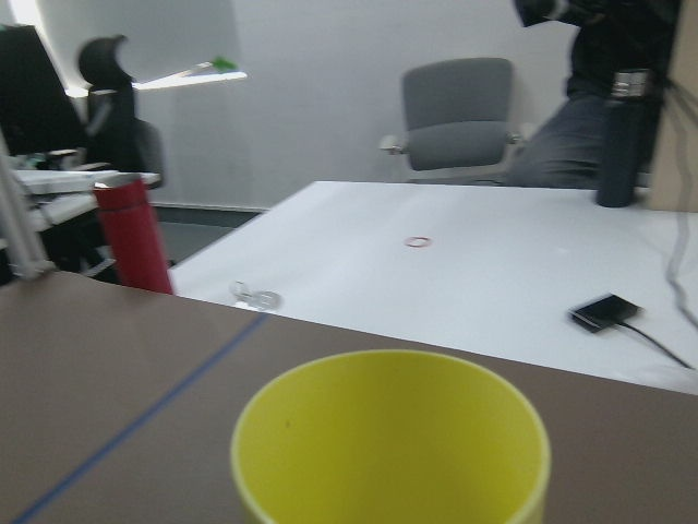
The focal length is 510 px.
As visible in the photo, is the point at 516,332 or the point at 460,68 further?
the point at 460,68

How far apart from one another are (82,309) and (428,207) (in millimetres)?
602

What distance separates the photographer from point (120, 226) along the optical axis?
0.633m

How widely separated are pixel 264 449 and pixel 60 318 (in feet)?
1.837

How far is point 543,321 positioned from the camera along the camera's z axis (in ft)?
2.018

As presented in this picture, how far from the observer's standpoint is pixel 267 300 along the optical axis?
0.719m

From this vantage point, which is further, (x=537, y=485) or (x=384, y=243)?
(x=384, y=243)

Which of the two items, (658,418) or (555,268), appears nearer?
(658,418)

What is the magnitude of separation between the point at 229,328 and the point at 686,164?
31.07 inches

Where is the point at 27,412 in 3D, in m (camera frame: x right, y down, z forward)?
(-0.281, 0.129, 0.441)

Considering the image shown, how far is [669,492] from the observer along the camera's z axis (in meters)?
0.300

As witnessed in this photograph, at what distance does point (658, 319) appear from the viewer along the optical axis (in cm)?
60.8

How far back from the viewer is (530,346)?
56.8 centimetres

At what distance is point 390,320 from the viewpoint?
64.5 cm

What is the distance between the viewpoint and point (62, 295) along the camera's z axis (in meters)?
0.641

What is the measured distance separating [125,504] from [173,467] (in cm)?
3.8

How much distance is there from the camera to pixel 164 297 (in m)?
0.616

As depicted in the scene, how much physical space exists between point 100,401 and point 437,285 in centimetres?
44.8

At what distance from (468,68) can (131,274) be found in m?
1.650

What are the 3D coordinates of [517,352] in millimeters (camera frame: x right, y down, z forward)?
(186, 97, 559)

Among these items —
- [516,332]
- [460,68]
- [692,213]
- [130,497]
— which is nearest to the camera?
[130,497]

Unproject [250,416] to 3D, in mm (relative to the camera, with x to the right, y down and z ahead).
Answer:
(-25, 38, 126)

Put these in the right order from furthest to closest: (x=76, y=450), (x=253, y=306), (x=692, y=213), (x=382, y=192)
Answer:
(x=382, y=192), (x=692, y=213), (x=253, y=306), (x=76, y=450)
